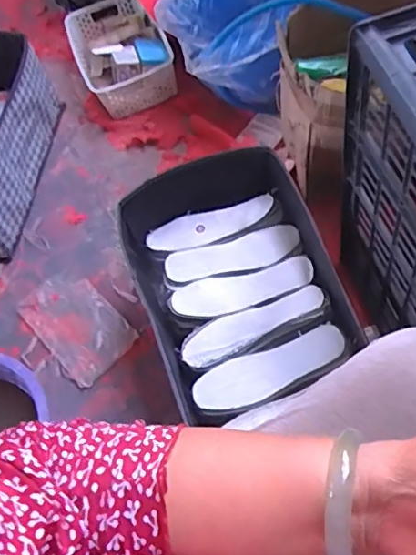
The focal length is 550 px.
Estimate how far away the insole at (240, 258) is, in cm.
90.5
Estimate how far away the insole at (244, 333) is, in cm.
81.1
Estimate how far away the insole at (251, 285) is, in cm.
86.7
